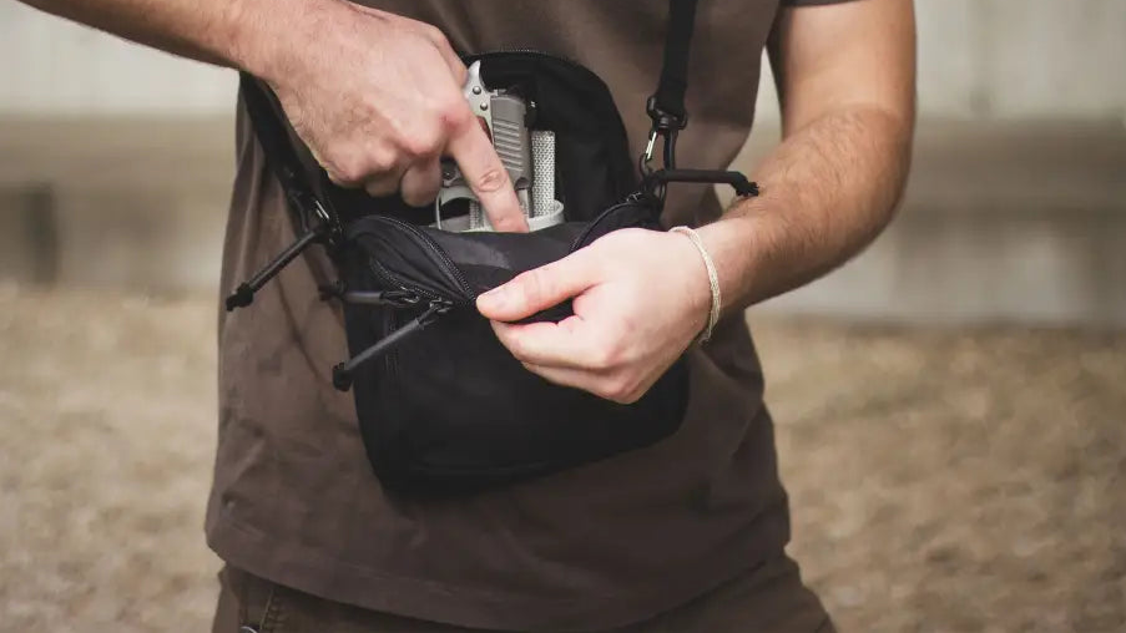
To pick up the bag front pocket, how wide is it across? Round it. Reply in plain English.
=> About 0.2 m.
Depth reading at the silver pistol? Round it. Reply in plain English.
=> Estimated at 1.3 m.
